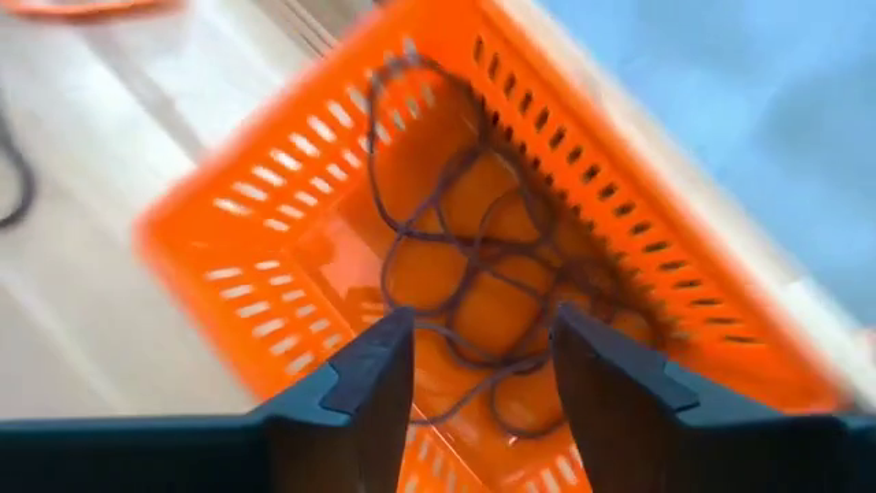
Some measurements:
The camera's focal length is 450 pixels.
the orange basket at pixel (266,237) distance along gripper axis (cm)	4.5
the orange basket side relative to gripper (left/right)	left
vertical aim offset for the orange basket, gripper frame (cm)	up 0.6
